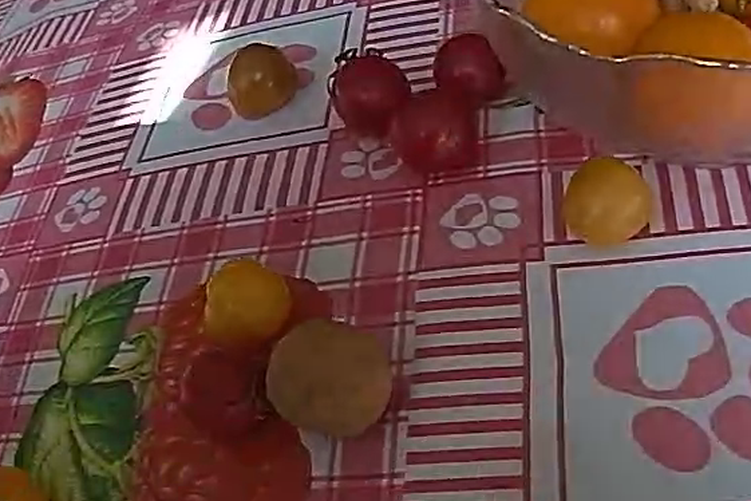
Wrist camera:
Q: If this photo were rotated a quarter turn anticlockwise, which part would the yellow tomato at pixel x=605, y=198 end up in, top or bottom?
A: top
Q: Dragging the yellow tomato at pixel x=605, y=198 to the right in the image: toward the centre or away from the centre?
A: away from the centre
